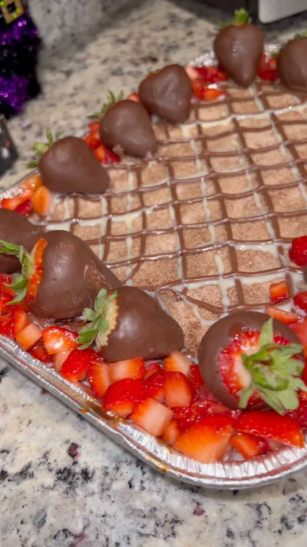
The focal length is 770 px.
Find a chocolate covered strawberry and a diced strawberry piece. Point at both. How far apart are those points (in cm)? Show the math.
Chocolate covered strawberry: pixel (252, 362), depth ≈ 28.3 cm
Diced strawberry piece: pixel (271, 426), depth ≈ 28.8 cm
Gap in the image plane ≈ 2.6 cm
Depth gap = 28.8 - 28.3 = 0.5 cm
Distance = √(gap in the image plane² + depth gap²) = √(2.6² + 0.5²) = 2.6 cm
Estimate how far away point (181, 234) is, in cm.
39.4
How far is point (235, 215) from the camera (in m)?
0.398
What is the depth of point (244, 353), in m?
0.288
